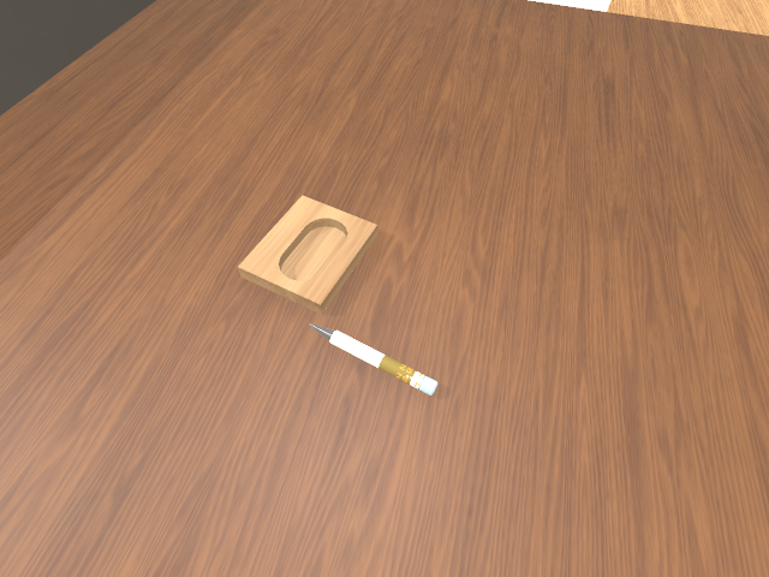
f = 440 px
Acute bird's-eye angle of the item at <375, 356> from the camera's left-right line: 29°
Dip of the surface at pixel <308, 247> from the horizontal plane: 1°
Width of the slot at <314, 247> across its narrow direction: 0.038 m
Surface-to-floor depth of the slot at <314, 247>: 0.010 m
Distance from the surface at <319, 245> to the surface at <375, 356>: 0.116 m
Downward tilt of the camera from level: 55°
